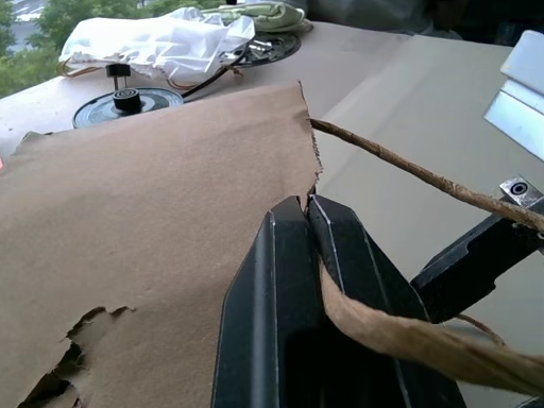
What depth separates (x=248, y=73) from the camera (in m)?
0.567

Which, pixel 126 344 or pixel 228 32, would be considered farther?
pixel 228 32

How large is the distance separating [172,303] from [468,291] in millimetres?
114

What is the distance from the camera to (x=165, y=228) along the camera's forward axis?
0.417 ft

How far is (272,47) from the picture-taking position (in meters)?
0.635

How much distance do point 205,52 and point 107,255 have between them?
1.552ft

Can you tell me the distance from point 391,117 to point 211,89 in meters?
0.227

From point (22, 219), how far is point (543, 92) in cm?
16.9

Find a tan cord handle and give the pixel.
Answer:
(415, 169)

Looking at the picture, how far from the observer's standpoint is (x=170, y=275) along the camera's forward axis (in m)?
0.112

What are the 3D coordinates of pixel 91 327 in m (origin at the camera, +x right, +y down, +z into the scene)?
(-0.046, 0.032, 0.106)

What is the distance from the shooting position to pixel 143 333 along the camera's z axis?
101 millimetres

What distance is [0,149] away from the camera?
0.441 metres

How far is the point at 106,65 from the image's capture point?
0.570 m

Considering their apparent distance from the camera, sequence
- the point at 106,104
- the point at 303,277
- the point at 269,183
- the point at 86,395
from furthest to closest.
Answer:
the point at 106,104
the point at 269,183
the point at 86,395
the point at 303,277

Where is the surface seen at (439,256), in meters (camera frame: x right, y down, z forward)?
(0.066, 0.021, 0.165)

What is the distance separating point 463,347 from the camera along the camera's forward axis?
0.204 feet

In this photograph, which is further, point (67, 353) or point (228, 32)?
point (228, 32)
